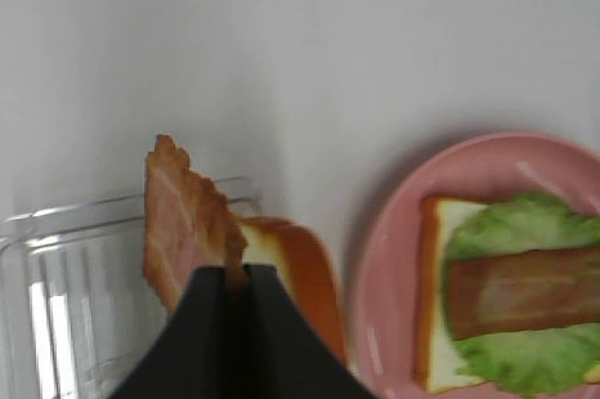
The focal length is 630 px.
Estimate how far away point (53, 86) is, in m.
0.362
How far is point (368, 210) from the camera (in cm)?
39.0
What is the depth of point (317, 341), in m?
0.090
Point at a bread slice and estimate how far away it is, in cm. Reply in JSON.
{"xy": [439, 362], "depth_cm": 36.2}
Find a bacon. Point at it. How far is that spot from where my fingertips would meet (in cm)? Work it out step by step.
Where the fingertips would meet: at (228, 311), depth ≈ 12.1 cm
Bacon: at (538, 288), depth ≈ 36.6 cm
Forward = object depth − fingertip depth = 36.6 − 12.1 = 24.5 cm
Right of the fingertips ≈ 17.7 cm
Down from the fingertips ≈ 5.1 cm
Total distance = √(forward² + right² + down²) = √(24.5² + 17.7² + 5.1²) = 30.7 cm
